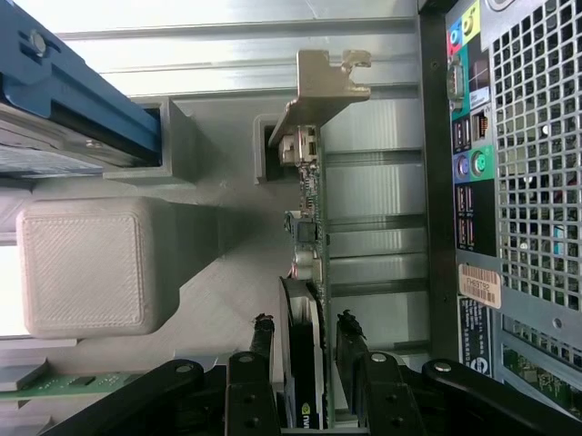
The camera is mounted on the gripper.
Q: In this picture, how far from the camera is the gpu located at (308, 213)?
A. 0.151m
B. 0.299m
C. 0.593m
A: A
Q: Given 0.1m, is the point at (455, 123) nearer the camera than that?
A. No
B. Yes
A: A
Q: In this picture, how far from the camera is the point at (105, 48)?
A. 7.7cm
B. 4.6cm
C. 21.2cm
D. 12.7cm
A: C
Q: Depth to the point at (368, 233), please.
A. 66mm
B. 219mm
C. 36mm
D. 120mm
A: B
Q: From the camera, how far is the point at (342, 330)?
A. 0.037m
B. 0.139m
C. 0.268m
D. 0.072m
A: B
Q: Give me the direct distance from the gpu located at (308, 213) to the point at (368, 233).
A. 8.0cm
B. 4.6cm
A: A
